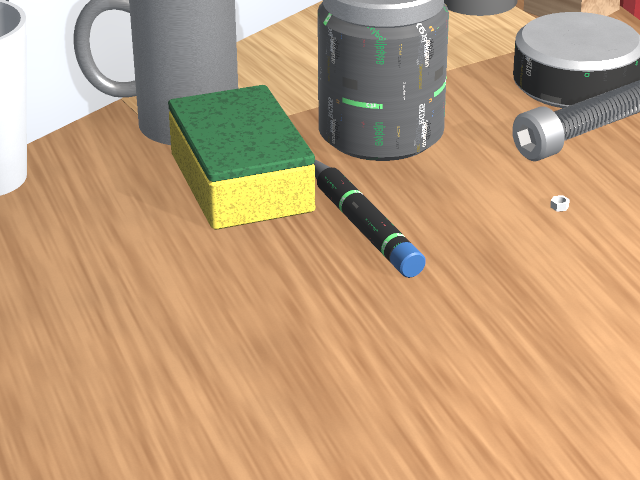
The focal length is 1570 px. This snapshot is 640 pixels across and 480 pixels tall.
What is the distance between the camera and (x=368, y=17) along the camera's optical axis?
2.999 ft

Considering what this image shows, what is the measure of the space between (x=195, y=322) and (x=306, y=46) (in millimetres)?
338

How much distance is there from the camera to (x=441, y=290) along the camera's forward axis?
0.848m

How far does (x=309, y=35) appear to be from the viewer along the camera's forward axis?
1.120 meters

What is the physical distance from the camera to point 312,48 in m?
1.102

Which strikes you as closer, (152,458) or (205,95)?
(152,458)

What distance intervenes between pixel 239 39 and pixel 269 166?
0.248m

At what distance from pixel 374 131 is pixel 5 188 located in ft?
0.735

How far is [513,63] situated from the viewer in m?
1.081

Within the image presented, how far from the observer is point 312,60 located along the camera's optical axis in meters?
1.086

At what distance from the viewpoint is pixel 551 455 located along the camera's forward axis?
732mm

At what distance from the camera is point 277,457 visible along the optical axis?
2.401 ft

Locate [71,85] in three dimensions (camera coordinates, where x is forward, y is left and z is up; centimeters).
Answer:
(100.0, 15.9, 9.9)

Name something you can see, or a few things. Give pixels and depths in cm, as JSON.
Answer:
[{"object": "sponge", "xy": [241, 156], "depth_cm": 89.5}, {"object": "can", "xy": [575, 57], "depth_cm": 100.9}]

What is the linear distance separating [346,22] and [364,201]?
4.37 inches

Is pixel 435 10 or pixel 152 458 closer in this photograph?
pixel 152 458

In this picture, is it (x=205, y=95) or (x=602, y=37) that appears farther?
(x=602, y=37)

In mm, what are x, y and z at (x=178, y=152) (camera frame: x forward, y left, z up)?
(951, 86, 53)
